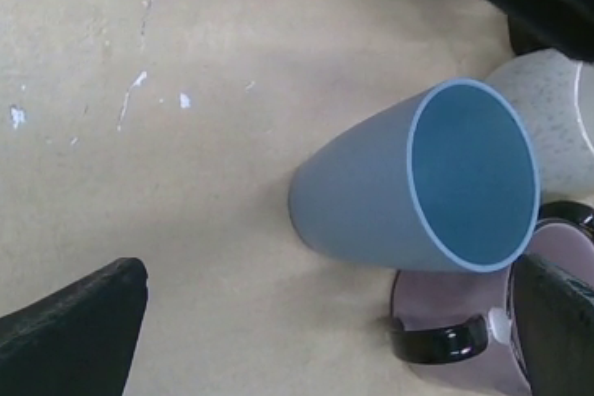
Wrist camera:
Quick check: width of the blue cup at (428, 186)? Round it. 0.07 m
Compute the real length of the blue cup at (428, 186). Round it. 0.12 m
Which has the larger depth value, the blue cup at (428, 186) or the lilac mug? The blue cup
